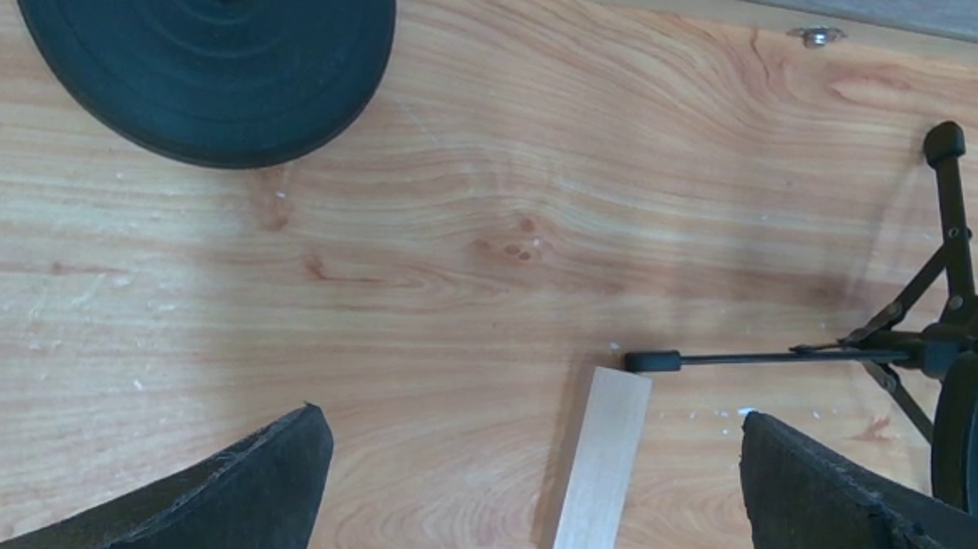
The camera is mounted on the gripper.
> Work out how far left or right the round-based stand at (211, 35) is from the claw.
97 millimetres left
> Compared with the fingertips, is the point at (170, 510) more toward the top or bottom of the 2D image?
bottom
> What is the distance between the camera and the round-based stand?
~216 millimetres
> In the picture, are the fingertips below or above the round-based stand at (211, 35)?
below
